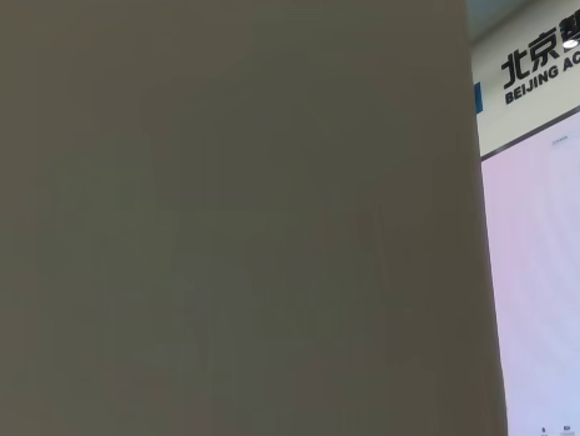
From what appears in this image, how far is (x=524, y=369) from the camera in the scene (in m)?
5.959

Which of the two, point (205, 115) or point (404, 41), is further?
point (404, 41)

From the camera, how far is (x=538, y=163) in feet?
18.364

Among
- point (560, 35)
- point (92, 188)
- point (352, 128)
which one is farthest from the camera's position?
point (560, 35)

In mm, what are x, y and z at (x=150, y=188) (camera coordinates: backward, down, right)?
(-453, -18, -84)

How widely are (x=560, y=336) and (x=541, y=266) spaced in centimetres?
51.6

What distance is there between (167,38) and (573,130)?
528.5cm

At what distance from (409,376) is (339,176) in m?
0.138

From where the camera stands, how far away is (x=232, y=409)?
1.442 feet

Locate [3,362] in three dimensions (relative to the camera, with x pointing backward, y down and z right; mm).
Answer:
(-391, 75, -149)

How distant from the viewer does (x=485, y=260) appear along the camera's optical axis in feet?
1.805

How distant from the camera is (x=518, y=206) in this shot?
18.957 feet

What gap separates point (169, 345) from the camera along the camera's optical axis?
1.419 ft

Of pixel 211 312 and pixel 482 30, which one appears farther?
pixel 482 30

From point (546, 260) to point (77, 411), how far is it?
5.601 m

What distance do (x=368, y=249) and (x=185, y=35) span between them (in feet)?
0.612

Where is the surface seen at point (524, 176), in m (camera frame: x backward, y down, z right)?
(-5.704, -0.308, 1.738)

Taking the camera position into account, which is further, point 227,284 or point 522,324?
point 522,324

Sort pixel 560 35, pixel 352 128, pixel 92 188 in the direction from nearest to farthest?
pixel 92 188, pixel 352 128, pixel 560 35

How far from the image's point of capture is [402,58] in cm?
56.6

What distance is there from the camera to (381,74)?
1.813 feet

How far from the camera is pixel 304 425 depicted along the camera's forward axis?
45.7cm

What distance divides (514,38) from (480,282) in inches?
223.53
